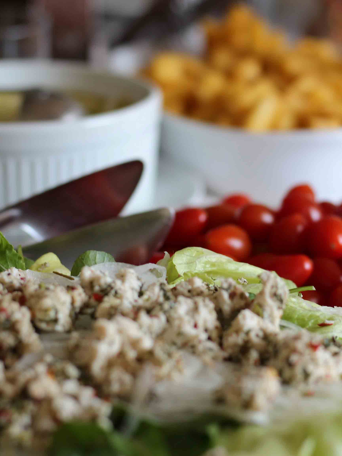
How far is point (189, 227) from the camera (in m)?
0.78
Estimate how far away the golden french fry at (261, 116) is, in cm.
95.2
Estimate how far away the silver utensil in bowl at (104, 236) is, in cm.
74.3
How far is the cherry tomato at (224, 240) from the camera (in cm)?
76.3
